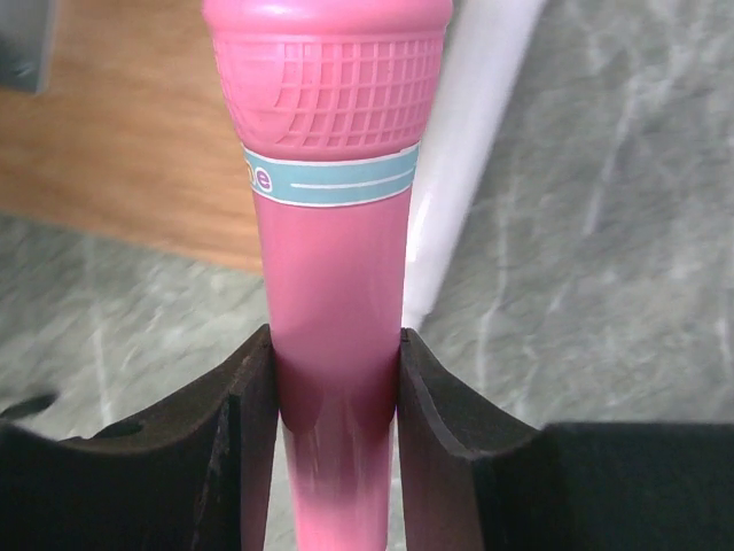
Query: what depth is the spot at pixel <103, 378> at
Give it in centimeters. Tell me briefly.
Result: I'd estimate 28.4 centimetres.
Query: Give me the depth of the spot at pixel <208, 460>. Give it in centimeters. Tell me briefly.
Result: Looks like 7.1 centimetres.
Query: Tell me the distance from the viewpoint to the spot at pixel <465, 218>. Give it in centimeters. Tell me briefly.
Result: 26.5 centimetres from the camera.
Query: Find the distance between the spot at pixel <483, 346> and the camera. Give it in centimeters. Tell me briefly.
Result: 27.3 centimetres or so.
